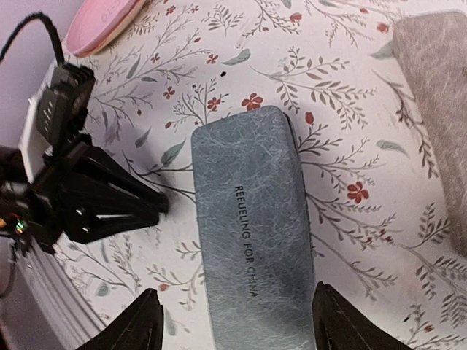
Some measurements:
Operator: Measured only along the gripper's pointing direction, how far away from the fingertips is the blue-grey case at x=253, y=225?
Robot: 51 millimetres
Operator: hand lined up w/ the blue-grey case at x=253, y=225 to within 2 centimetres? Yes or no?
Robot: yes
